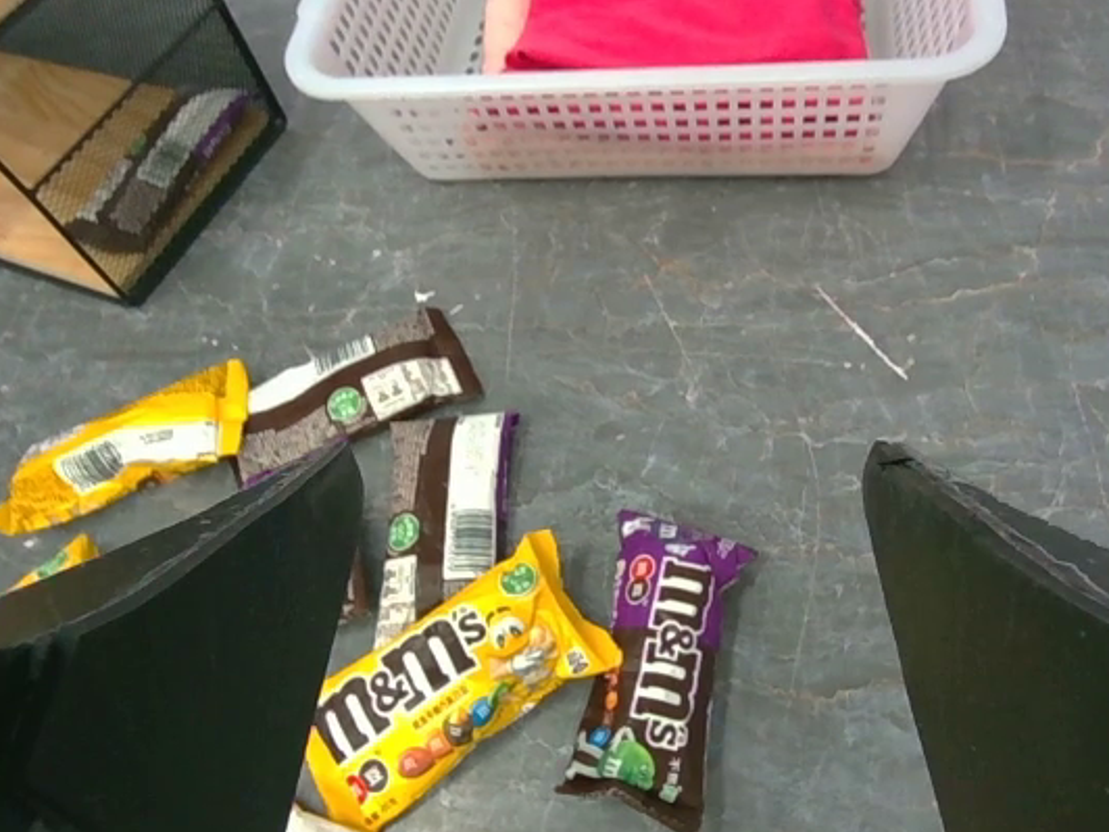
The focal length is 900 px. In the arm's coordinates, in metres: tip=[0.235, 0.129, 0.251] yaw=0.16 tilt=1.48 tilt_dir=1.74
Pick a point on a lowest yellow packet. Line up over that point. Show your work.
Lowest yellow packet: at (490, 651)
Going straight down, the gripper lands at: (695, 739)
Offset right in the picture: about -0.078 m
Offset up in the picture: about 0.034 m
Picture right, in the arm's axes = (cos(yaw), sin(yaw)) = (cos(0.16), sin(0.16)) = (0.987, 0.159)
Picture up, in the arm's axes = (-sin(yaw), cos(yaw)) = (-0.159, 0.987)
Move = offset right * picture right + offset up * picture up = -0.078 * (0.987, 0.159) + 0.034 * (-0.159, 0.987) = (-0.082, 0.021) m
Target = tip + move = (0.235, 0.129) + (-0.082, 0.021) = (0.153, 0.150) m
Distance to move = sqrt((-0.082)^2 + 0.021^2) = 0.085 m
Lined up to begin with (within 0.02 m)? 0.085 >= 0.02, so no
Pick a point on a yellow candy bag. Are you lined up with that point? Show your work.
Yellow candy bag: at (165, 436)
Going straight down, the gripper lands at: (695, 739)
Offset right in the picture: about -0.240 m
Offset up in the picture: about 0.138 m
Picture right, in the arm's axes = (cos(yaw), sin(yaw)) = (cos(0.16), sin(0.16)) = (0.987, 0.159)
Picture up, in the arm's axes = (-sin(yaw), cos(yaw)) = (-0.159, 0.987)
Move = offset right * picture right + offset up * picture up = -0.240 * (0.987, 0.159) + 0.138 * (-0.159, 0.987) = (-0.259, 0.098) m
Target = tip + move = (0.235, 0.129) + (-0.259, 0.098) = (-0.024, 0.227) m
Distance to move = sqrt((-0.259)^2 + 0.098^2) = 0.277 m
Lined up (within 0.02 m)? 0.277 >= 0.02, so no
